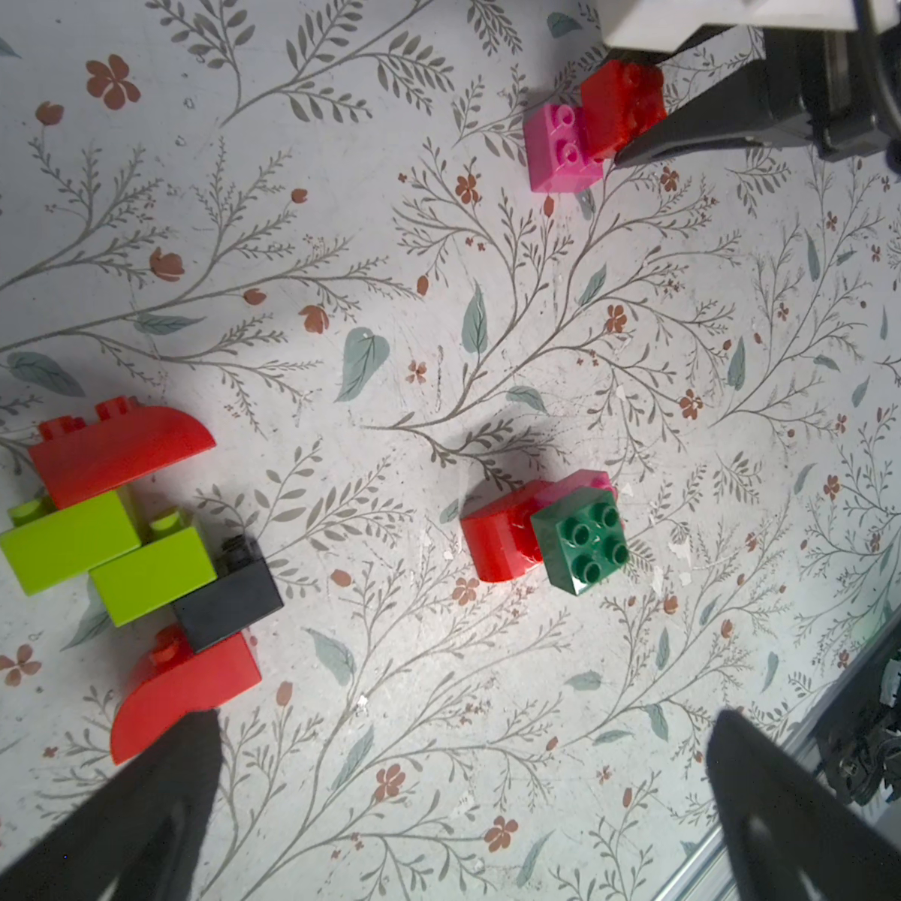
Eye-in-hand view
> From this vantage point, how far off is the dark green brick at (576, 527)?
I'd say 20.0 centimetres.
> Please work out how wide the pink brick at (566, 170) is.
roughly 2.8 centimetres
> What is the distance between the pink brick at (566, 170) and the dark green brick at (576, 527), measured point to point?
Straight line: 16.2 centimetres.
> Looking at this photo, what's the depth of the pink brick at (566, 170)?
Around 24.5 centimetres.
